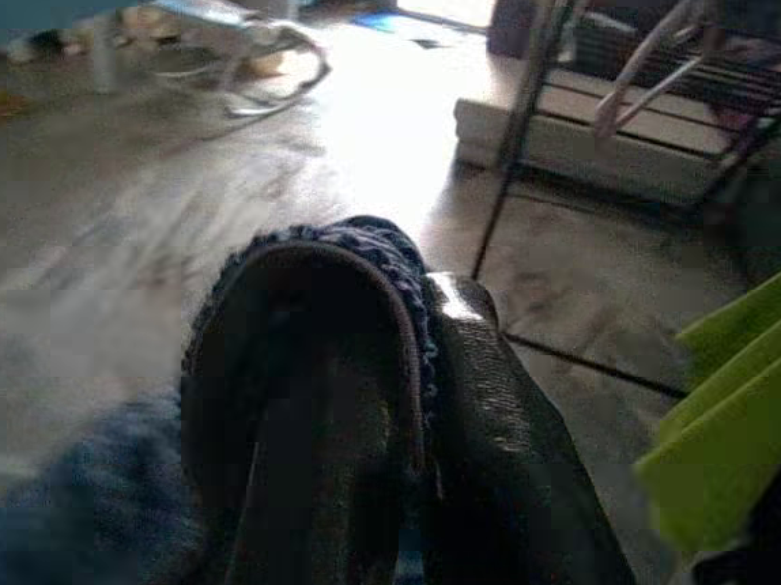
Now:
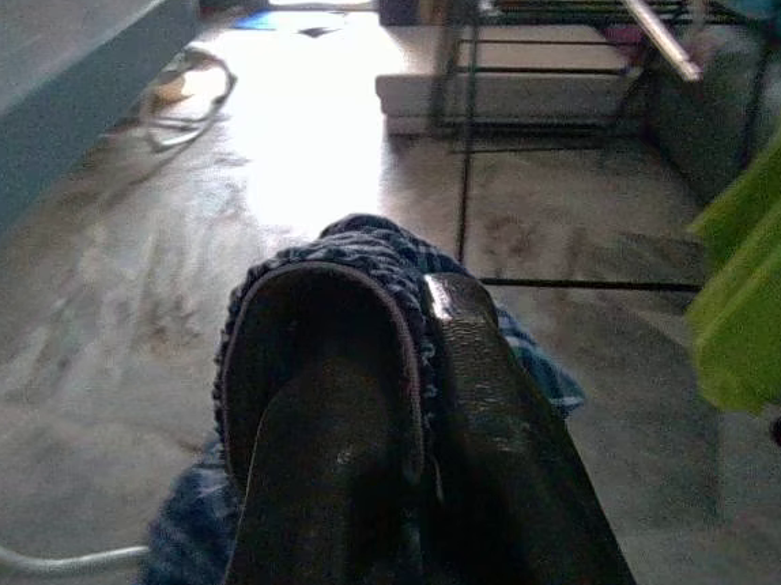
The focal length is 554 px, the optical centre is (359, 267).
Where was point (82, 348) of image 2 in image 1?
[85, 276]
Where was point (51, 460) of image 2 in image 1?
[15, 367]
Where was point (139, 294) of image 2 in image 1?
[156, 243]
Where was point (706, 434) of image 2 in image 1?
[660, 563]
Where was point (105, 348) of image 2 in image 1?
[105, 282]
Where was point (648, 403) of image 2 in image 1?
[607, 507]
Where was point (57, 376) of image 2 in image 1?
[54, 293]
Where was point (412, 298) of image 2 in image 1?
on the gripper
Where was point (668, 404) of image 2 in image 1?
[629, 517]
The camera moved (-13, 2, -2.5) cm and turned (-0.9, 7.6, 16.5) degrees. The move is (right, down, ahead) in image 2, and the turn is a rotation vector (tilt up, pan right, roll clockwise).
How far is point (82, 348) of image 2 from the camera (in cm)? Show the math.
Same point in image 1: (85, 276)
Lens distortion: small
Corrected for the turn = (85, 276) rotated by (0.9, -7.6, -16.5) degrees = (2, 362)
Disparity in x = 2 - 82 = -80 px
Pixels from centre = 2 - 359 = -357 px
Depth = (focal length * move right - pixels from centre * move ahead) / disparity = (554 * (-13) - (-357) * (-2.5)) / (-80) = (-7202 - 892.5) / (-80) = -8094.5 / (-80) = 101.2 cm
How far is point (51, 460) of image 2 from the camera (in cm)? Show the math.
Same point in image 1: (15, 367)
Lens distortion: small
Corrected for the turn = (15, 367) rotated by (0.9, -7.6, -16.5) degrees = (-46, 480)
Disparity in x = -46 - 51 = -97 px
Pixels from centre = -46 - 359 = -405 px
Depth = (focal length * move right - pixels from centre * move ahead) / disparity = (554 * (-13) - (-405) * (-2.5)) / (-97) = (-7202 - 1012.5) / (-97) = -8214.5 / (-97) = 84.7 cm
